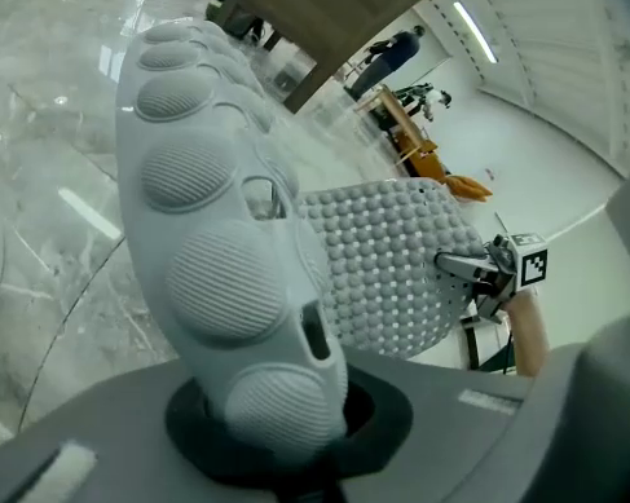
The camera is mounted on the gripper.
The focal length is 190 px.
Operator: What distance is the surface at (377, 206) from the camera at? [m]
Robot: about 0.345 m
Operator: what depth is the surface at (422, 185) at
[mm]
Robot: about 345 mm
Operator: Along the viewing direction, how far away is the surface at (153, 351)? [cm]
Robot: about 15.0 cm
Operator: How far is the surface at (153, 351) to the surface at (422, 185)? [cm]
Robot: about 47.7 cm
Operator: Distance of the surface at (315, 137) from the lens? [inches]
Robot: about 26.1 in
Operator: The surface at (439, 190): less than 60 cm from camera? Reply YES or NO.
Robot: YES
